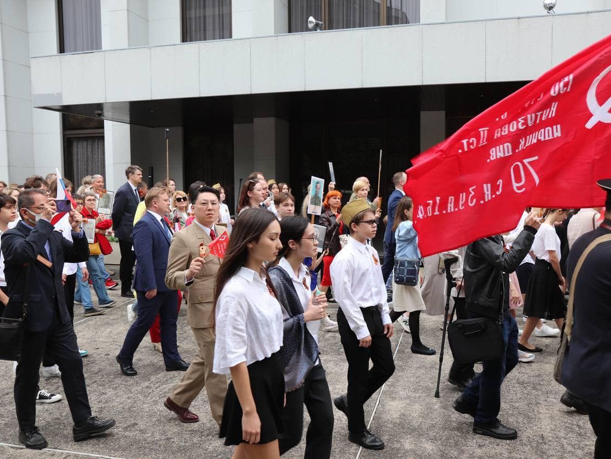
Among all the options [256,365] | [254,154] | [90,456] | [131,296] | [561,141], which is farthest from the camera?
[254,154]

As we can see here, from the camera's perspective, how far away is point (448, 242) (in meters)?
3.71

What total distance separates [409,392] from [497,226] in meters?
2.42

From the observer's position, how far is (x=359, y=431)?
4.25 meters

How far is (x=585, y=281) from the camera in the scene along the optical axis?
2847 mm

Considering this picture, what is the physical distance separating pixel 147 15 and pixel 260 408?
16.5m

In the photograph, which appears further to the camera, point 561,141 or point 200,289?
point 200,289

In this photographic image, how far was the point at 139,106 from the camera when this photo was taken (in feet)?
44.6

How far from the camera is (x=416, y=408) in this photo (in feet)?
16.2

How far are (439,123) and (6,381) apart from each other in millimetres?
12110

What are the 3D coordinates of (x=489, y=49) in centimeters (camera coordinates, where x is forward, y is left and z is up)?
(1040, -359, 349)

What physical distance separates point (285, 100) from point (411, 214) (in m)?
7.33

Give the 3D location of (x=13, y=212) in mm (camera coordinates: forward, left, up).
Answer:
(5194, 2768, 158)

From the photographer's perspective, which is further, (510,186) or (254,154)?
(254,154)

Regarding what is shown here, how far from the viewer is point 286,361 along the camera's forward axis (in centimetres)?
315

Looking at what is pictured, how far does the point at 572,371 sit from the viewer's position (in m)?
2.90

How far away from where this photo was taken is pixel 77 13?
58.3 feet

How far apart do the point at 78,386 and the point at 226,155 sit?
13844 millimetres

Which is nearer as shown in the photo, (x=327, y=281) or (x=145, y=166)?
(x=327, y=281)

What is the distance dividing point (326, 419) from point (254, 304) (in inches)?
38.6

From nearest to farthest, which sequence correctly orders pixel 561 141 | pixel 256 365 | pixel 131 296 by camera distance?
pixel 256 365 → pixel 561 141 → pixel 131 296

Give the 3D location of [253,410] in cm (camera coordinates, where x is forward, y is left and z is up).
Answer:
(268, 26, -90)

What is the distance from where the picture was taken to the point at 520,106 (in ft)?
11.6
